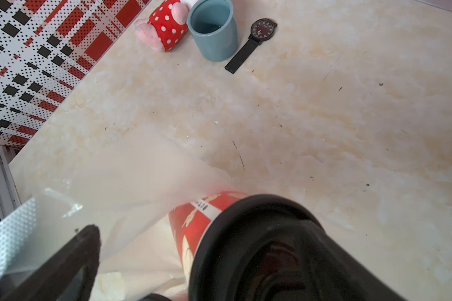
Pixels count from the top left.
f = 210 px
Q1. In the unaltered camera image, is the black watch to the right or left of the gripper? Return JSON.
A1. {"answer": "right"}

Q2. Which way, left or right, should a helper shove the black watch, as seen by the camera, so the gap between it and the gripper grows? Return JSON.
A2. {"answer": "right"}

